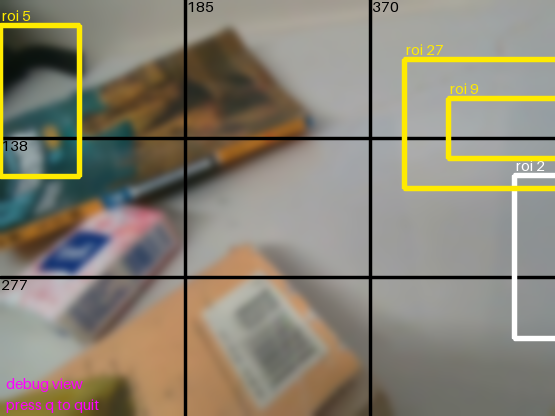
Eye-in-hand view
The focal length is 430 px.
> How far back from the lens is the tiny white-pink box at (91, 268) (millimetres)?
204 mm.
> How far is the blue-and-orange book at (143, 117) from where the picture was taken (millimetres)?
321 mm.
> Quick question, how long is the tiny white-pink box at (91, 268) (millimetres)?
75 mm.
